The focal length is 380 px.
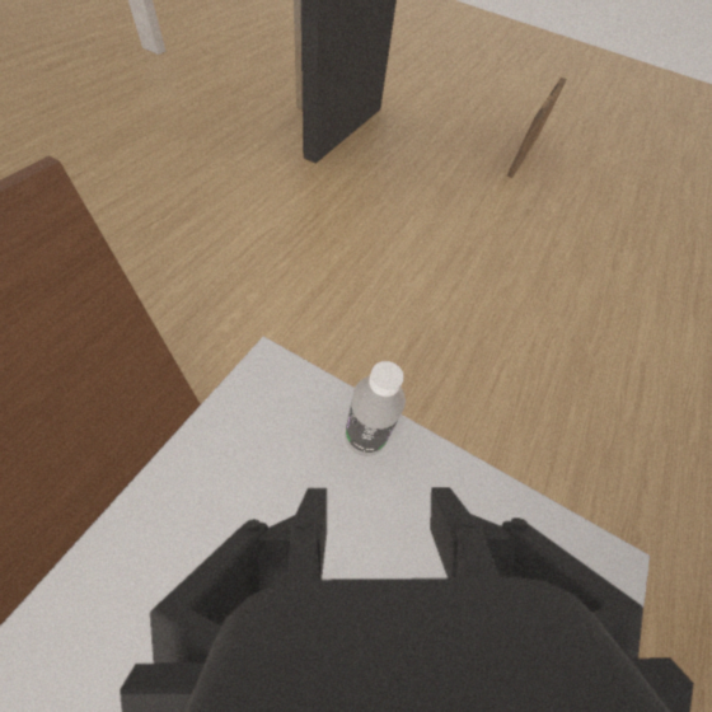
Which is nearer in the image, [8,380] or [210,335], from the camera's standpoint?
[8,380]

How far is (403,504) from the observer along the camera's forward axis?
0.447 m

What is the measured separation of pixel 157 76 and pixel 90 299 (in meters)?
2.280

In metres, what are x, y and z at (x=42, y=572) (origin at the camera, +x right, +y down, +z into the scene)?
(-0.721, 0.499, 0.881)

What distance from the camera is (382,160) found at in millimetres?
1993

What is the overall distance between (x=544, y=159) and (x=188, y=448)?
2.452 meters

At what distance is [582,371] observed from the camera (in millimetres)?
1414

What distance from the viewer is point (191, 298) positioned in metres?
1.407

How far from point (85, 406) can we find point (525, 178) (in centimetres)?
219.6

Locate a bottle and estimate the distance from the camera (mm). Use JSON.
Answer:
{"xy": [375, 410], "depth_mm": 371}

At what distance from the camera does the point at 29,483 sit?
0.721 meters

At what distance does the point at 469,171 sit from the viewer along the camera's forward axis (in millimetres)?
2027

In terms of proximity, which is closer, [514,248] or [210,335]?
[210,335]

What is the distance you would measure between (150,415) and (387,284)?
97.1 cm

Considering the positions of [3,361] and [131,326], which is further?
[131,326]

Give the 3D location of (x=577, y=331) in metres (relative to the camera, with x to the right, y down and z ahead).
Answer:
(0.878, -0.098, 1.516)

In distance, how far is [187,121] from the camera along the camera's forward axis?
2.000 m

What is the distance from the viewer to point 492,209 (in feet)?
6.148
